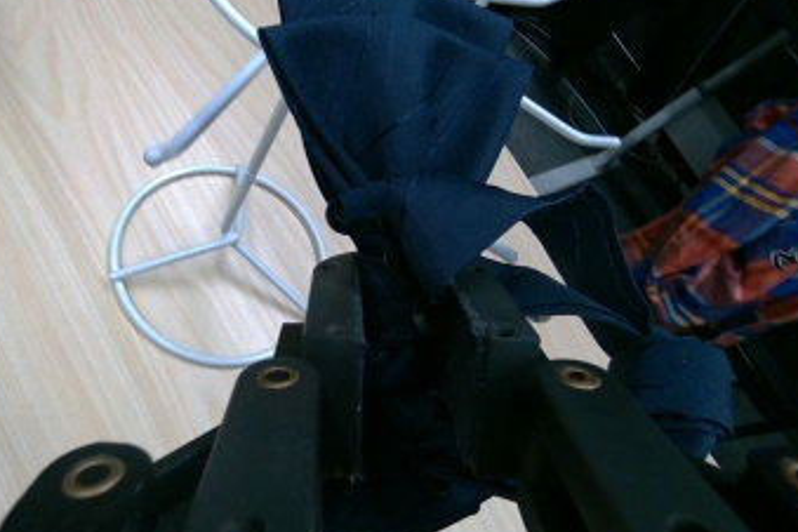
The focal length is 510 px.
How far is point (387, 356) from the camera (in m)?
0.098
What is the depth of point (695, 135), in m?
1.439
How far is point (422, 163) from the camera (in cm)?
10.4
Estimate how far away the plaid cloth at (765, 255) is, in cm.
83.6
